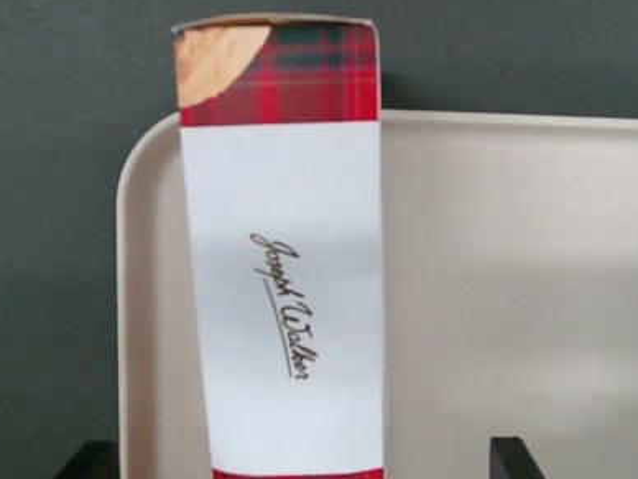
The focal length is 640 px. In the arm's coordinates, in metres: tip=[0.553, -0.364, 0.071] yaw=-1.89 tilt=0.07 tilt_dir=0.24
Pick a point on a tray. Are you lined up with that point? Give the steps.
Tray: at (628, 295)
Going straight down, the gripper lands at: (299, 441)
Gap right in the image ≈ 0.109 m
Gap up in the image ≈ 0.023 m
Image right, in the arm's axes = (cos(yaw), sin(yaw)) = (cos(-1.89), sin(-1.89)) = (-0.314, -0.949)
Image up, in the arm's axes = (-sin(yaw), cos(yaw)) = (0.949, -0.314)
Move = gap right · image right + gap up · image up = 0.109 · (-0.314, -0.949) + 0.023 · (0.949, -0.314) = (-0.012, -0.111) m
Target = tip + move = (0.553, -0.364) + (-0.012, -0.111) = (0.541, -0.475) m
Length of the move = √((-0.012)² + (-0.111)²) = 0.112 m
Lined up (within 0.02 m)? 0.112 ≥ 0.02, so no
